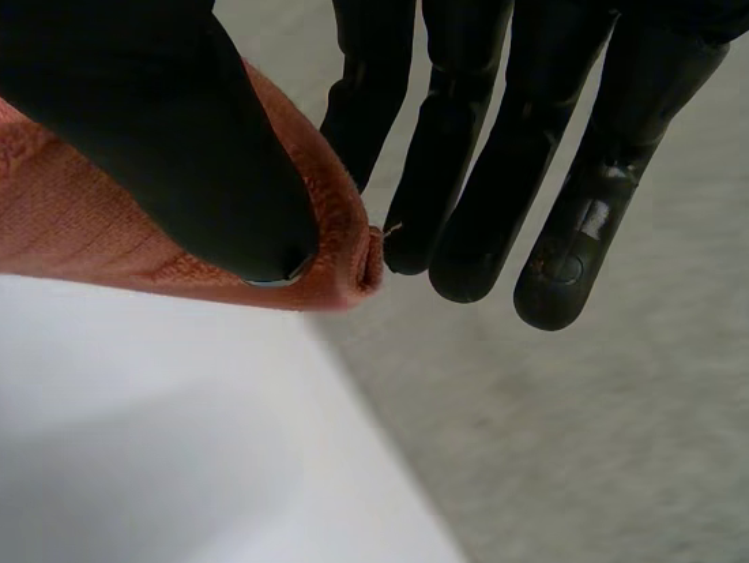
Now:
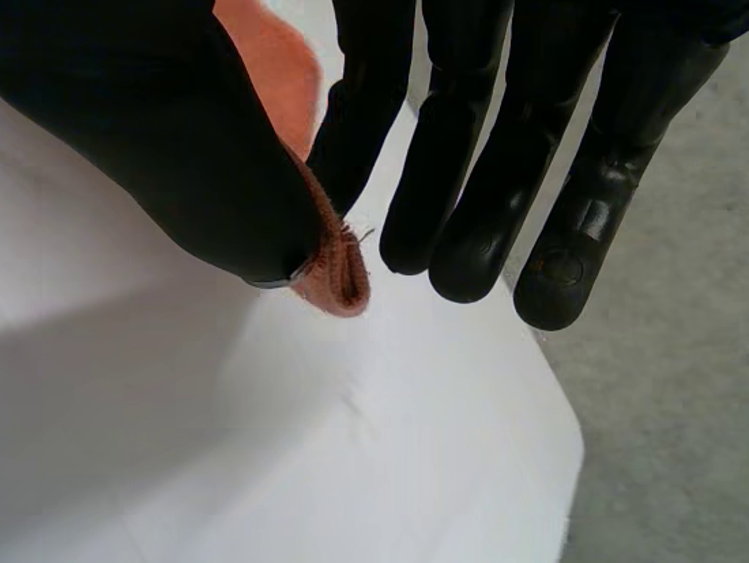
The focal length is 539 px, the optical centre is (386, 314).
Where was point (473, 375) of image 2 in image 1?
out of view
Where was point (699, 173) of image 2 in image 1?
[589, 358]
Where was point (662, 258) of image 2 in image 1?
[569, 444]
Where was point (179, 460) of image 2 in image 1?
out of view
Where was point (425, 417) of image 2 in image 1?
out of view
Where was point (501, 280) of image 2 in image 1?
[407, 477]
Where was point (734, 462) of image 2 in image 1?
out of view
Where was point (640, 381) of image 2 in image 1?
out of view
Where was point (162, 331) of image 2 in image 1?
out of view
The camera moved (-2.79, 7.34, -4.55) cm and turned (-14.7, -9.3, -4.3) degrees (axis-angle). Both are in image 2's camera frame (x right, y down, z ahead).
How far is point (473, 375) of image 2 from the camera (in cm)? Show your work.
Same point in image 1: out of view, so can't triangulate
Depth ≈ 49.4 cm
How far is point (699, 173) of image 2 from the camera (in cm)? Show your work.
Same point in image 1: (589, 358)
Lens distortion: small
With the camera's turn undone = (589, 358) rotated by (14.7, 9.3, 4.3) degrees = (700, 237)
Parallax in y = 237 − 173 = 64 px
Pixels from centre = 237 − 314 = -77 px
Depth = (focal length × move down − pixels from centre × move ahead) ÷ parallax = (539 × 7.34 − (-77) × (-4.55)) ÷ 64 = (3956.26 − 350.35) ÷ 64 = 3605.91 ÷ 64 = 56.3 cm
